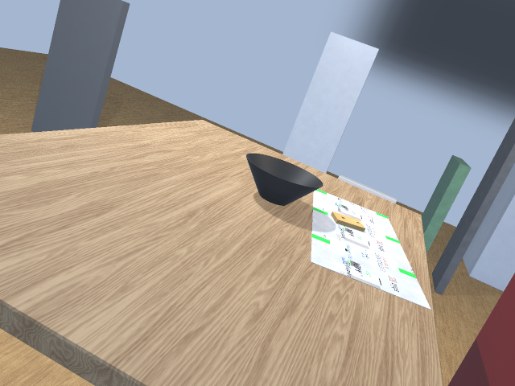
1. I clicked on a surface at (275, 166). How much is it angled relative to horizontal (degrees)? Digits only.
52
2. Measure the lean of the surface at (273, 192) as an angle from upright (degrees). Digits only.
39
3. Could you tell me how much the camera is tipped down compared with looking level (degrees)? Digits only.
16
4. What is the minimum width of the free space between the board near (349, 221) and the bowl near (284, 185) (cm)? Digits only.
8.3
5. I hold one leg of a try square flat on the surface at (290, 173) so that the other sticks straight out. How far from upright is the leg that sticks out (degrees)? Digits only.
52
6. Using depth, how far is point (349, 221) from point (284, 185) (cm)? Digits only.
20.3
